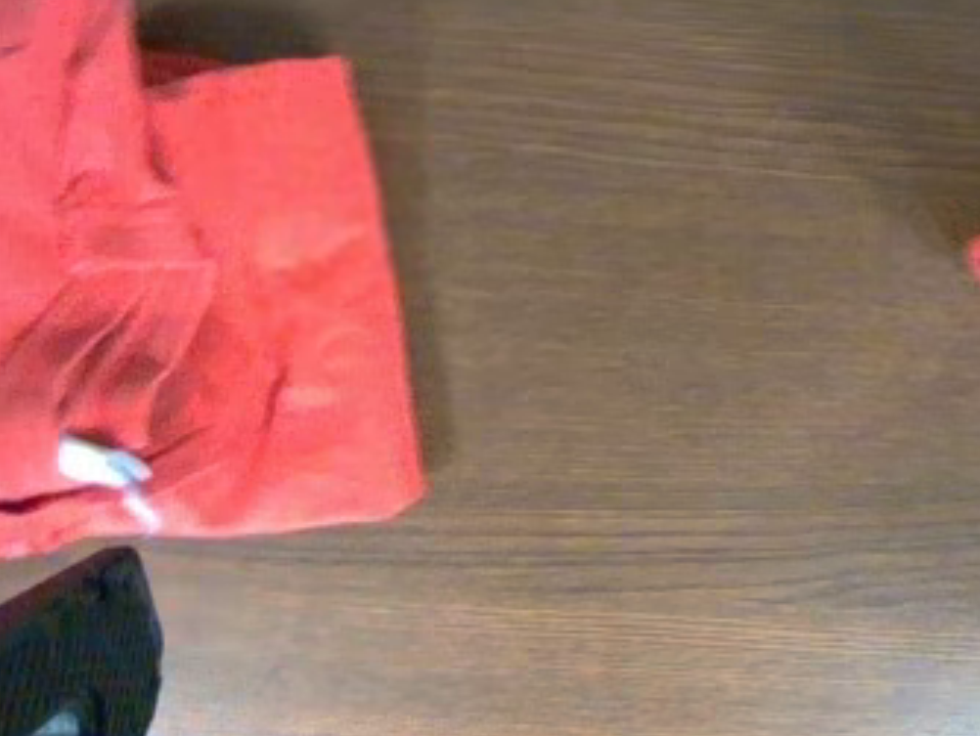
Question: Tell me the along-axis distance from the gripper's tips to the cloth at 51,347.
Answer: 0.207m

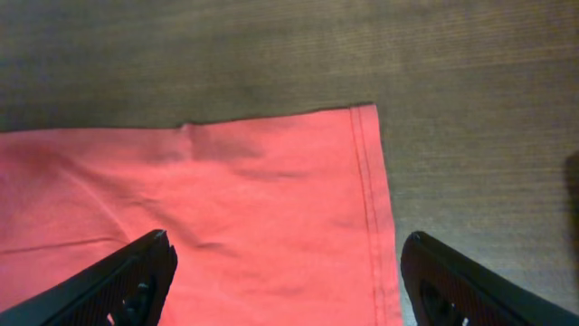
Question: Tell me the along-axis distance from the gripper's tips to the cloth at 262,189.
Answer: 0.121m

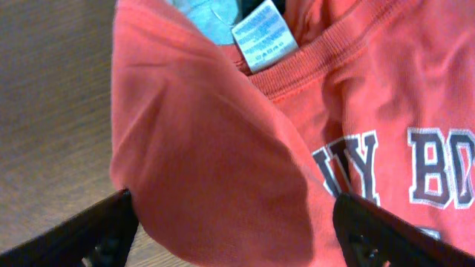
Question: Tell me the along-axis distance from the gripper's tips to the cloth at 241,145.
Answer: 0.020m

